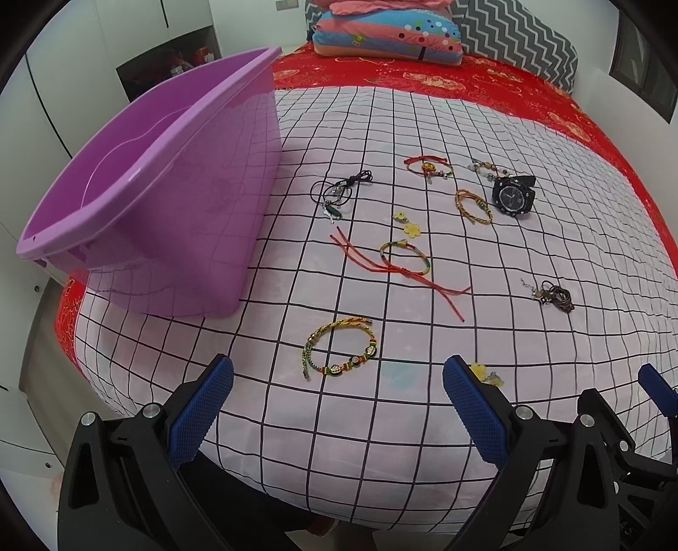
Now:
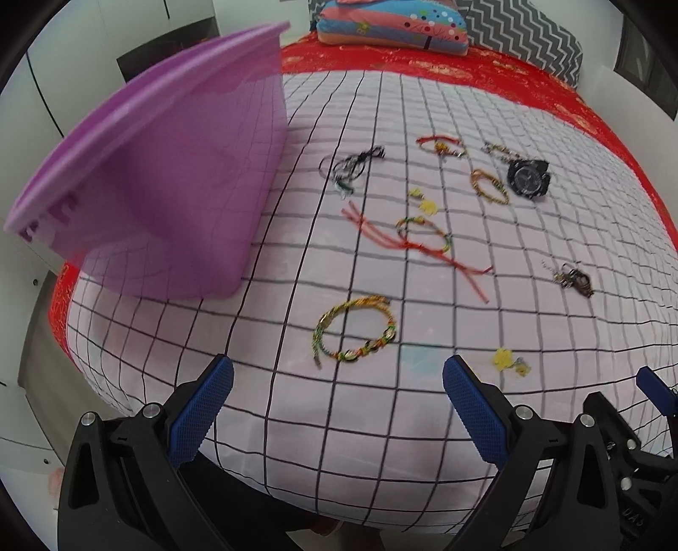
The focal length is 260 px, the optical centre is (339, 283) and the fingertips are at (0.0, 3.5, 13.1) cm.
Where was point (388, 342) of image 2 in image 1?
[369, 358]
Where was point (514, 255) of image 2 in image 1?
[493, 275]
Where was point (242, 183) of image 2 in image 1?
[238, 209]
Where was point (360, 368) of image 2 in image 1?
[344, 381]
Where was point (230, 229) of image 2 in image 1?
[228, 254]
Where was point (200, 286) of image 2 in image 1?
[202, 306]
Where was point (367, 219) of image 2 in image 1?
[353, 244]
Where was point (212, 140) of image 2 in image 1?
[209, 166]
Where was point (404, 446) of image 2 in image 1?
[384, 450]
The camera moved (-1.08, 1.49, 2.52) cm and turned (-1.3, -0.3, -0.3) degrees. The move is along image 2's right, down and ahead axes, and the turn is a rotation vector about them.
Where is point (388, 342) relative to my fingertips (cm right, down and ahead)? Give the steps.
In image 1: (369, 358)
Lens distortion: small
Corrected for the turn = (369, 358) rotated by (1.3, 0.3, 0.3) degrees = (370, 352)
Parallax in x = 370 - 388 = -18 px
Pixels from centre = 370 - 339 = 31 px
Depth = (focal length × move right - pixels from centre × move ahead) / parallax = (260 × (-1.08) - 31 × 2.52) / (-18) = (-280.8 - 78.12) / (-18) = -358.92 / (-18) = 19.9 cm
Right of the camera = (x - centre x) × depth / focal length = (388 - 339) × 19.9 / 260 = 3.8 cm
Down from the camera = (y - centre y) × depth / focal length = (342 - 283) × 19.9 / 260 = 4.5 cm
From the fingertips = (right, down, depth) - fingertips = (3.8, 4.5, 19.9) - (0.0, 3.5, 13.1) = (3.8, 1.0, 6.8) cm
Would closing now pinch that exact spot? no
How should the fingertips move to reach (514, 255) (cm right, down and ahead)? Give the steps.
In image 1: (493, 275)
Lens distortion: too large to triangulate
Depth ≈ 23.3 cm
Right of the camera ≈ 18.8 cm
Down from the camera ≈ -3.0 cm
From the fingertips = (right, down, depth) - fingertips = (18.8, -3.0, 23.3) - (0.0, 3.5, 13.1) = (18.8, -6.5, 10.2) cm
Would closing now pinch that exact spot? no
